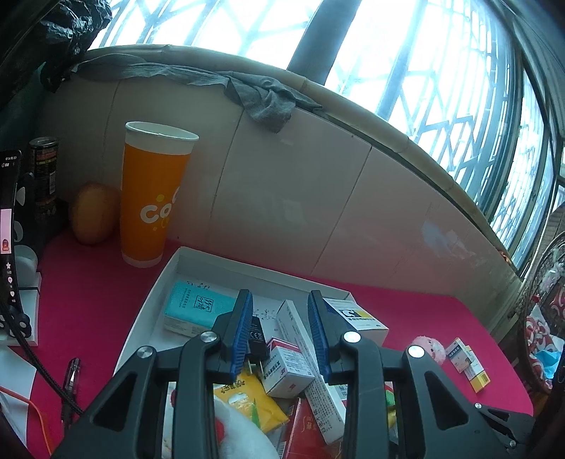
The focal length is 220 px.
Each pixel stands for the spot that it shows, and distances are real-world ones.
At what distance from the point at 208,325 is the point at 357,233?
287 millimetres

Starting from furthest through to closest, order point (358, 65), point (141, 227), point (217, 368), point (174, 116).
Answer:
1. point (358, 65)
2. point (174, 116)
3. point (141, 227)
4. point (217, 368)

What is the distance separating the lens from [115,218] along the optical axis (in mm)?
229

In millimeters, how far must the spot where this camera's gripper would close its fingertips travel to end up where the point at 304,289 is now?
171

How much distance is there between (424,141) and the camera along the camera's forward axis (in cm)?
53.5

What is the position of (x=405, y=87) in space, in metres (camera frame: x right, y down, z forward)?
(0.375, -0.451, 0.448)

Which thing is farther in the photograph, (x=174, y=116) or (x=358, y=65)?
(x=358, y=65)

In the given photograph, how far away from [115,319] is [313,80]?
1.556 feet

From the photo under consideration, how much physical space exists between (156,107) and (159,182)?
12.7cm

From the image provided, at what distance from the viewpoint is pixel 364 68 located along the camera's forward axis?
0.40 meters

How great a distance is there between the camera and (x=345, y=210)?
339mm

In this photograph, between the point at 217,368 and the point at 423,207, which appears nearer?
the point at 217,368

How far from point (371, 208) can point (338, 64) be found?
0.39 meters

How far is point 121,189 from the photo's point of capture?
18.5 centimetres

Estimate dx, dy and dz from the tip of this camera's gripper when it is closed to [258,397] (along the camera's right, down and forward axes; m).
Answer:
(-0.016, 0.088, 0.006)

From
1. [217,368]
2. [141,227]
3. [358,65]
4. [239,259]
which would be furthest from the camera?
[358,65]

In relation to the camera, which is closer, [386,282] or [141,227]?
[141,227]

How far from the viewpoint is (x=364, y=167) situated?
308mm

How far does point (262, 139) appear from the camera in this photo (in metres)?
0.27

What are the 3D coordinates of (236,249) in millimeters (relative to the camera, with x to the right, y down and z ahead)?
(-68, 15, 337)

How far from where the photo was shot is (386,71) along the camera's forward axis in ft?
1.30

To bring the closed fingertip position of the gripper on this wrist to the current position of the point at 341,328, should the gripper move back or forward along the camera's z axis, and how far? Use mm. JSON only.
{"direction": "back", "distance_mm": 46}

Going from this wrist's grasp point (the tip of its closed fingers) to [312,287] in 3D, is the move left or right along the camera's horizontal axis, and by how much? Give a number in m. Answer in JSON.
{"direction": "right", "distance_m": 0.046}

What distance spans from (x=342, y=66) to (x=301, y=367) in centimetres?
60.7

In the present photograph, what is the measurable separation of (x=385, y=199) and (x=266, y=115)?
24.3 cm

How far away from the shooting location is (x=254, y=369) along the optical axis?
0.16 meters

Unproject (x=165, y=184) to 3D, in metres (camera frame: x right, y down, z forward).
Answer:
(-0.116, -0.056, 0.195)
